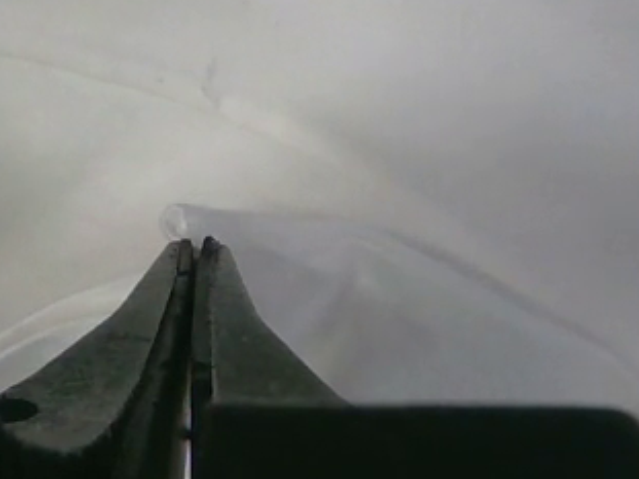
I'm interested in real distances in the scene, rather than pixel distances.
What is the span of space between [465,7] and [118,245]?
11.7cm

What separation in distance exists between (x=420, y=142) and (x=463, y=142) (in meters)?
0.01

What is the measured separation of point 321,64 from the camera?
215mm

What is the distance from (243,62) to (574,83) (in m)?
0.09

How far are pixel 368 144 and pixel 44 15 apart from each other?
9.8cm

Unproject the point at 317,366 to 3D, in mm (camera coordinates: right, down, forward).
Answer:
(-1, 35, 232)

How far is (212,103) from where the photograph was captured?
0.22 meters

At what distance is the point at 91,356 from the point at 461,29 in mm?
151

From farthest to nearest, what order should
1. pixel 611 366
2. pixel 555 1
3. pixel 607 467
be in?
pixel 611 366 → pixel 555 1 → pixel 607 467

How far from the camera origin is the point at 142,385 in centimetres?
8.5

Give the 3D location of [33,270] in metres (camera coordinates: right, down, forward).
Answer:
(-0.086, 0.009, 0.237)

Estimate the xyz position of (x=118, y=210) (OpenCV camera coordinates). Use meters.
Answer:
(-0.058, -0.008, 0.230)

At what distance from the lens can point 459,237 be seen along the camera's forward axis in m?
0.23

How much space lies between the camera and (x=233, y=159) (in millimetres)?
224

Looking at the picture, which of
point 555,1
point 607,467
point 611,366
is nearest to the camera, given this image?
point 607,467

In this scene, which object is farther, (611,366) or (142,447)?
(611,366)

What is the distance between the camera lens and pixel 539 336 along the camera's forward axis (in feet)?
0.75

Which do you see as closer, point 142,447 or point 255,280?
point 142,447

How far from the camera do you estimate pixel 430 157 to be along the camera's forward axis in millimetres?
220

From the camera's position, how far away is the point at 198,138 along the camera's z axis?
22.3 centimetres

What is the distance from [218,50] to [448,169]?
0.229ft

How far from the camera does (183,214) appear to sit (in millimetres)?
227

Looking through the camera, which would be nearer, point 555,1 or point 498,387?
point 555,1
